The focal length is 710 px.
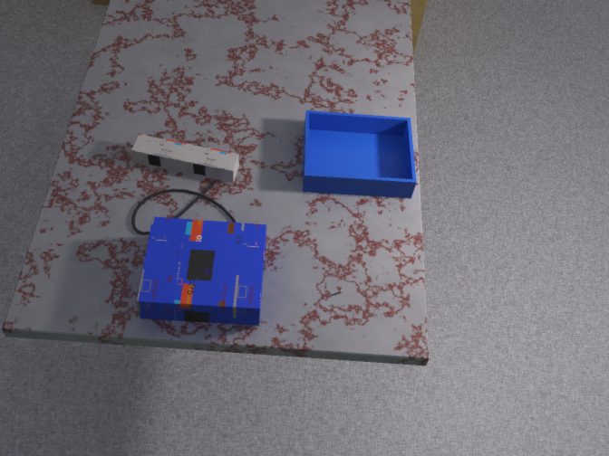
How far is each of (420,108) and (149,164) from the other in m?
1.236

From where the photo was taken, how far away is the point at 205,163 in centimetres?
131.1

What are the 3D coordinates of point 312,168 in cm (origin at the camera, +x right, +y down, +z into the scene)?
(1.5, -11.4, 136.6)

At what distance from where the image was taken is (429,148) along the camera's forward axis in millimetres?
2237

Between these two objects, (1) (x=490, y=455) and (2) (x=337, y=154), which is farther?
(1) (x=490, y=455)

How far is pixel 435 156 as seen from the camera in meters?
2.222

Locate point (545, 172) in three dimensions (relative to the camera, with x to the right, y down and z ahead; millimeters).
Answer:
(765, -178, 2218)

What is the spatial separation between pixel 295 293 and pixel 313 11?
748 mm

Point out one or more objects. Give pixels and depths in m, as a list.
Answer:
- box (203, 271): 1.154 m
- bin (358, 155): 1.394 m

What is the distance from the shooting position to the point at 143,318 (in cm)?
116.1

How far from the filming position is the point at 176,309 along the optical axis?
1135 millimetres

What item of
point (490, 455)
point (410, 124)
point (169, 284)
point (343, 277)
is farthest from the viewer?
point (490, 455)

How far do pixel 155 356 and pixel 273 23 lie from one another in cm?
85.4

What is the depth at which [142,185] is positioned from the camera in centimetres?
131.8

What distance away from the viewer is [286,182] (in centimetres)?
134.6

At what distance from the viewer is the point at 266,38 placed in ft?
5.155

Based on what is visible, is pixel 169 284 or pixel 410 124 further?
pixel 410 124

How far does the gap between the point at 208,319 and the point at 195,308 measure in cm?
4.3
